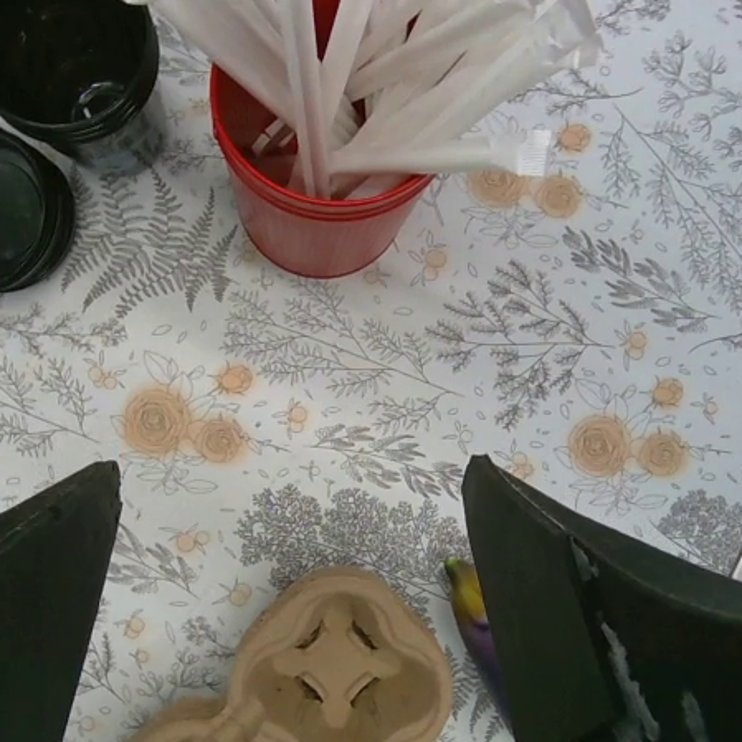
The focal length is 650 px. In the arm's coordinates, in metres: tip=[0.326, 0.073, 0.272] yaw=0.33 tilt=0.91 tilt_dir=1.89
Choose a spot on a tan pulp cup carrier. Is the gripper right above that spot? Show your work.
Tan pulp cup carrier: at (298, 699)
Spot straight below the gripper: (291, 440)
Gap right in the picture ≈ 0.004 m
Gap up in the picture ≈ -0.144 m
Picture right, in the arm's axes = (cos(yaw), sin(yaw)) = (cos(0.33), sin(0.33)) = (0.946, 0.324)
Picture up, in the arm's axes = (-sin(yaw), cos(yaw)) = (-0.324, 0.946)
Move = gap right × picture right + gap up × picture up = 0.004 × (0.946, 0.324) + (-0.144) × (-0.324, 0.946) = (0.050, -0.135) m
Goal = tip + move = (0.326, 0.073) + (0.050, -0.135) = (0.376, -0.062) m
Distance to move = √(0.050² + (-0.135)²) = 0.144 m
Lined up (within 0.02 m)? 0.144 ≥ 0.02, so no
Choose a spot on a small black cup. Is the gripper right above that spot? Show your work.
Small black cup: at (61, 55)
Spot straight below the gripper: (291, 440)
Gap right in the picture ≈ -0.123 m
Gap up in the picture ≈ 0.208 m
Picture right, in the arm's axes = (cos(yaw), sin(yaw)) = (cos(0.33), sin(0.33)) = (0.946, 0.324)
Picture up, in the arm's axes = (-sin(yaw), cos(yaw)) = (-0.324, 0.946)
Move = gap right × picture right + gap up × picture up = -0.123 × (0.946, 0.324) + 0.208 × (-0.324, 0.946) = (-0.184, 0.157) m
Goal = tip + move = (0.326, 0.073) + (-0.184, 0.157) = (0.142, 0.230) m
Distance to move = √((-0.184)² + 0.157²) = 0.242 m
Lined up (within 0.02 m)? 0.242 ≥ 0.02, so no
